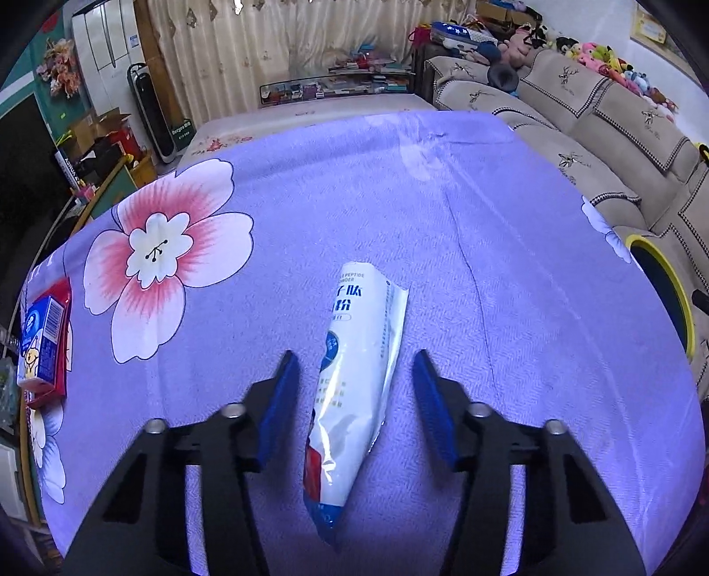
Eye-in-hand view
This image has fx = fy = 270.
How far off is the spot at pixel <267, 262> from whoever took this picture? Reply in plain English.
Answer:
I'd estimate 16 centimeters.
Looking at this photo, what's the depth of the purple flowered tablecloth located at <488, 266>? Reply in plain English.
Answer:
16 centimeters.
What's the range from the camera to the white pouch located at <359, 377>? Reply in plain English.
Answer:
About 10 centimeters.
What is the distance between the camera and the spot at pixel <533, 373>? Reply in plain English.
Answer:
Estimated at 12 centimeters.
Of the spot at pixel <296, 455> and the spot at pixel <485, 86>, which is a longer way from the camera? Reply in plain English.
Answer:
I'd go with the spot at pixel <485, 86>.
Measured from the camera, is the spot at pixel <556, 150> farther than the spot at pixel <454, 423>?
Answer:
yes
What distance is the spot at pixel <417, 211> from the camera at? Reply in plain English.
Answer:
18 centimeters, roughly.
